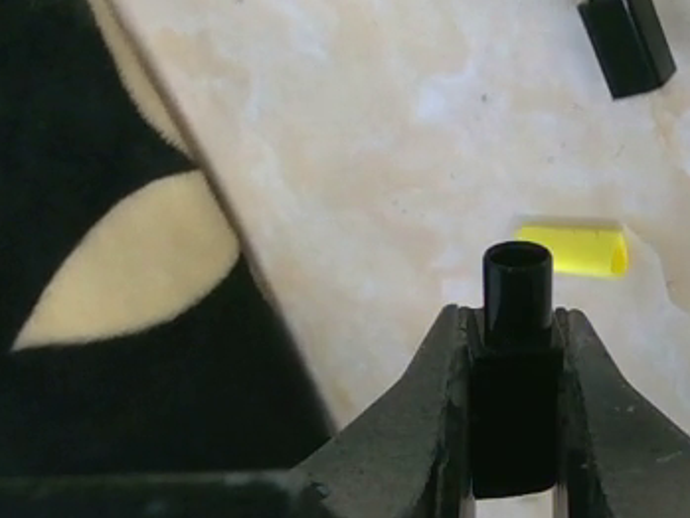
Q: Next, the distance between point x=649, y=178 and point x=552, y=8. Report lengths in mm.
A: 48 mm
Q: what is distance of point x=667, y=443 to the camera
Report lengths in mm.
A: 83 mm
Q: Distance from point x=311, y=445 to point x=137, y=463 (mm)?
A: 65 mm
